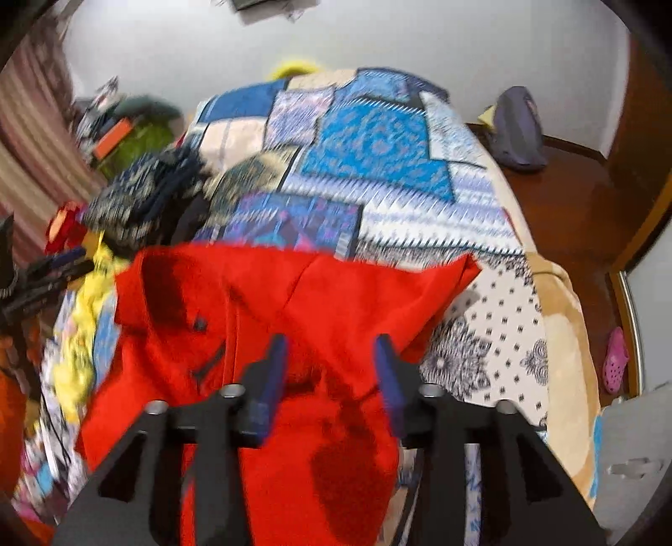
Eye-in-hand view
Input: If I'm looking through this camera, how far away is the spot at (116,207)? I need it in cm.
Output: 34
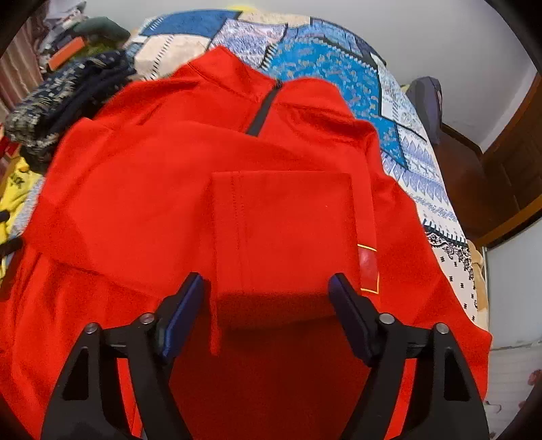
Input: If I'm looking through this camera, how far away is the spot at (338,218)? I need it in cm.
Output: 13
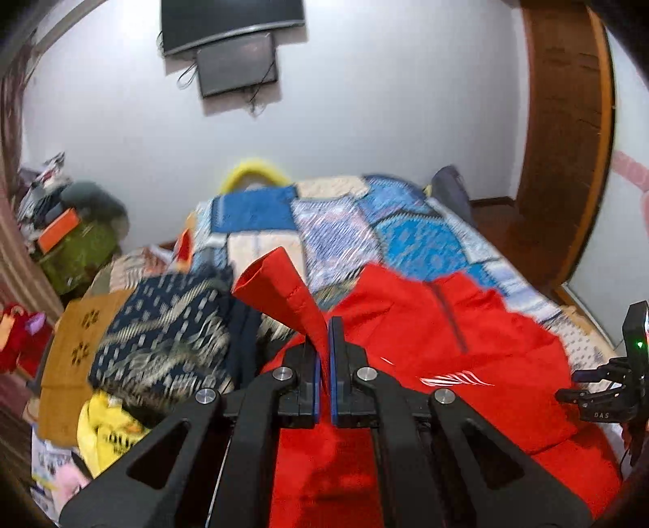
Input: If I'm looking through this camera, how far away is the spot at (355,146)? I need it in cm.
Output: 131
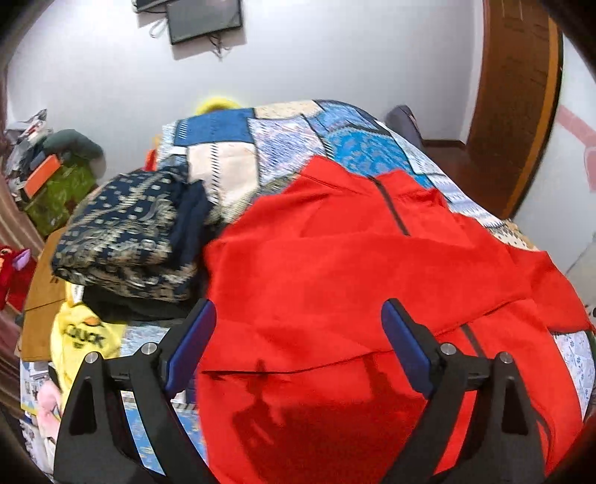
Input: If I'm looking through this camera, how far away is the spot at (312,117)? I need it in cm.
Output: 61
